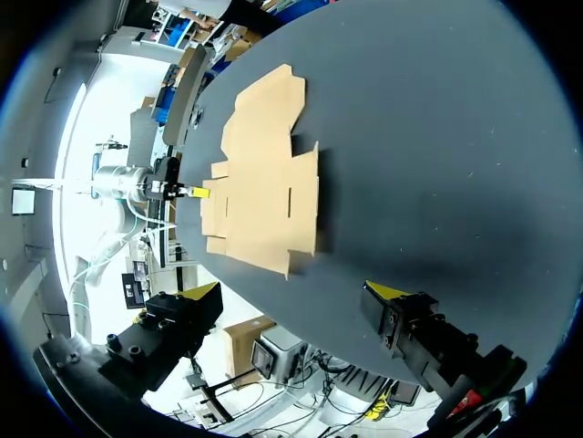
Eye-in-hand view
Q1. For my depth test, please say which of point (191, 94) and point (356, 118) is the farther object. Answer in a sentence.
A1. Of point (191, 94) and point (356, 118), the one with the larger depth is point (191, 94).

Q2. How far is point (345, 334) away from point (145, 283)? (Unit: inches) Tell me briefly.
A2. As the crow flies, point (345, 334) to point (145, 283) is 136.8 inches.

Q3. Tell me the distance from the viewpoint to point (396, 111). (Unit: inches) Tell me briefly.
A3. Point (396, 111) has a depth from the camera of 6.9 inches.

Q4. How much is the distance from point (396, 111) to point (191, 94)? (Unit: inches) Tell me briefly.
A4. The straight-line distance between point (396, 111) and point (191, 94) is 88.2 inches.

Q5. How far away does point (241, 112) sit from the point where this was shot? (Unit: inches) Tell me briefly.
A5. The camera sees point (241, 112) at a depth of 15.6 inches.

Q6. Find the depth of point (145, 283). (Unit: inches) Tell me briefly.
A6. The picture puts point (145, 283) at a depth of 93.6 inches.

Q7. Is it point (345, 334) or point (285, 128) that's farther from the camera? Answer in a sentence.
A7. Between point (345, 334) and point (285, 128), the one lying at greater depth is point (285, 128).

